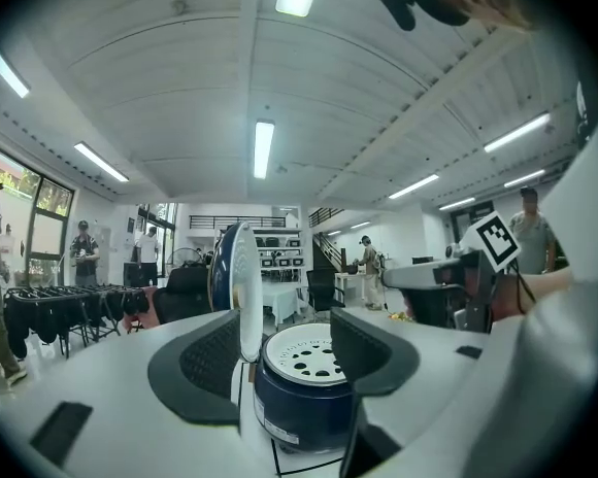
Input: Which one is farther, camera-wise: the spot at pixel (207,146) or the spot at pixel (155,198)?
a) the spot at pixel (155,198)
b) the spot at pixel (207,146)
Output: a) the spot at pixel (155,198)
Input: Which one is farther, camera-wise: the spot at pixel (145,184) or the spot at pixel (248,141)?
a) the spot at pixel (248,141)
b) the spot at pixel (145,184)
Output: b) the spot at pixel (145,184)
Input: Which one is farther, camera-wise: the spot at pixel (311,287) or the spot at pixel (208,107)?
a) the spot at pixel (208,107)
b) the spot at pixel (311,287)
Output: b) the spot at pixel (311,287)
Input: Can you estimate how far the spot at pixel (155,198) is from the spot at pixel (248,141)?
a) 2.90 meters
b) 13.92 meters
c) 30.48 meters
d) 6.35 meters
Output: a) 2.90 meters
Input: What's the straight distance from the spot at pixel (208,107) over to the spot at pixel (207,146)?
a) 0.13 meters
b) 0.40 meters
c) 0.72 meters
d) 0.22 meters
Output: c) 0.72 meters
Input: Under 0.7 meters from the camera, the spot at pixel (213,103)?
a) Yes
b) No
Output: b) No
